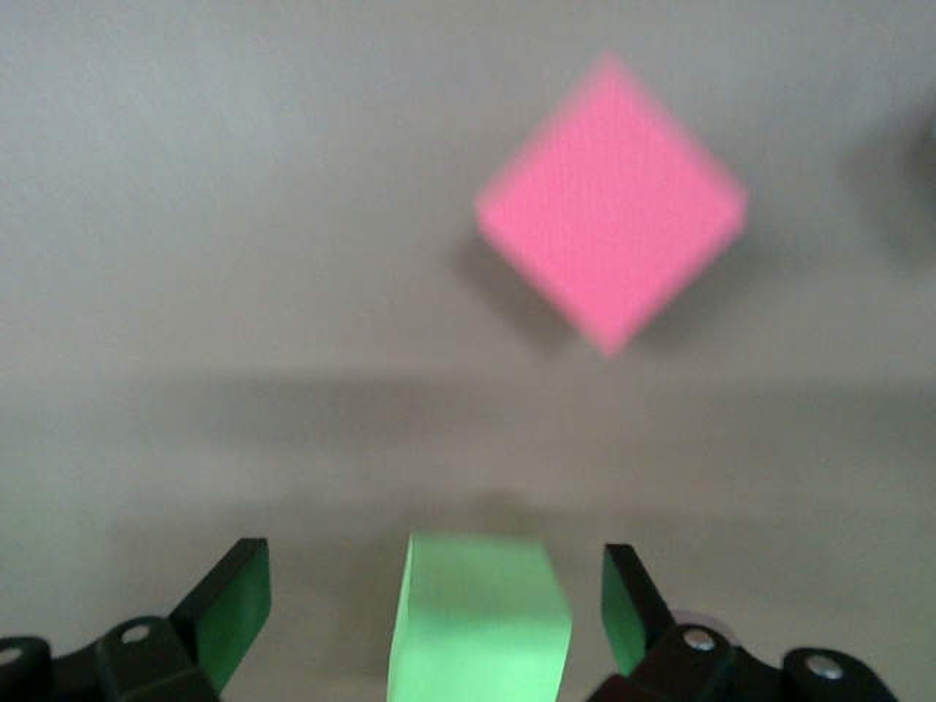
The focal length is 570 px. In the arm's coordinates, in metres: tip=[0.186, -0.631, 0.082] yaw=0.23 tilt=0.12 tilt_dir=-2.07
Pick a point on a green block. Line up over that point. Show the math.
Green block: pixel (481, 614)
Where the gripper would land: (464, 463)
Error right in the image ≈ 0.012 m
Error up in the image ≈ -0.023 m
Image right, in the arm's axes = (cos(yaw), sin(yaw)) = (cos(0.23), sin(0.23)) = (0.974, 0.228)
Image up, in the arm's axes = (-sin(yaw), cos(yaw)) = (-0.228, 0.974)
Move = error right · image right + error up · image up = 0.012 · (0.974, 0.228) + (-0.023) · (-0.228, 0.974) = (0.017, -0.020) m
New position = tip + move = (0.186, -0.631) + (0.017, -0.020) = (0.203, -0.651) m
Distance to move = √(0.017² + (-0.020)²) = 0.026 m
Lined up before moving (within 0.02 m)? 0.026 ≥ 0.02, so no
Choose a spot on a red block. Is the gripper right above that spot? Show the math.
Red block: pixel (612, 205)
Where the gripper would land: (464, 463)
Error right in the image ≈ 0.052 m
Error up in the image ≈ 0.103 m
Image right, in the arm's axes = (cos(yaw), sin(yaw)) = (cos(0.23), sin(0.23)) = (0.974, 0.228)
Image up, in the arm's axes = (-sin(yaw), cos(yaw)) = (-0.228, 0.974)
Move = error right · image right + error up · image up = 0.052 · (0.974, 0.228) + 0.103 · (-0.228, 0.974) = (0.027, 0.112) m
New position = tip + move = (0.186, -0.631) + (0.027, 0.112) = (0.213, -0.519) m
Distance to move = √(0.027² + 0.112²) = 0.115 m
Lined up (within 0.02 m)? 0.115 ≥ 0.02, so no
